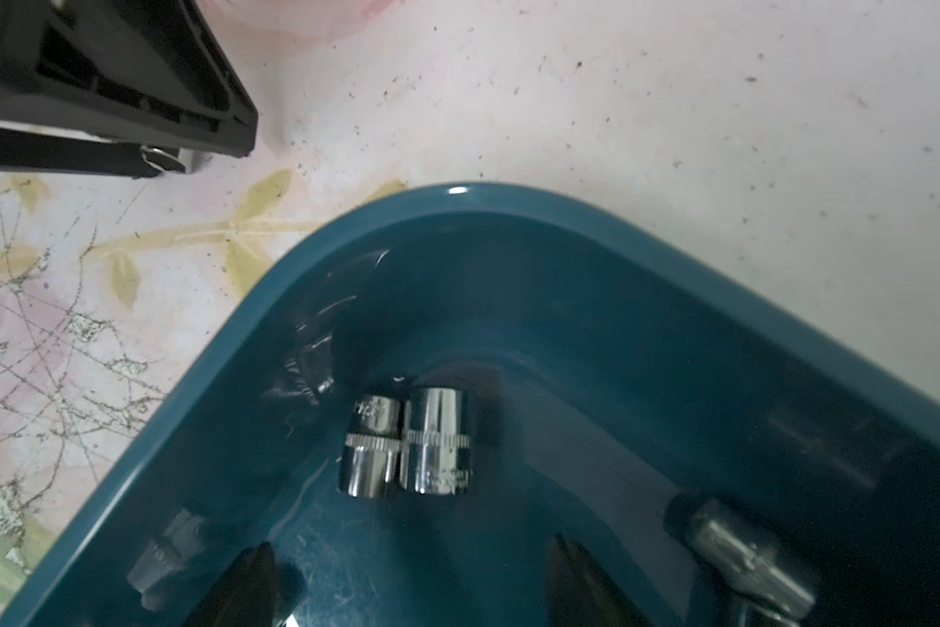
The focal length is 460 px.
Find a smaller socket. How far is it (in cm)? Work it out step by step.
Location: (372, 446)
Edges: (345, 442), (400, 452)
Size in pixels = √((400 − 345)² + (452 − 442)²) = 56 px
True size ≈ 1.5 cm
Distance = focal length × true size ÷ size in pixels = 460 × 1.5 ÷ 56 = 12.3 cm
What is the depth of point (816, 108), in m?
0.141
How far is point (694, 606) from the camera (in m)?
0.116
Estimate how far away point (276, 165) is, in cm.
17.1
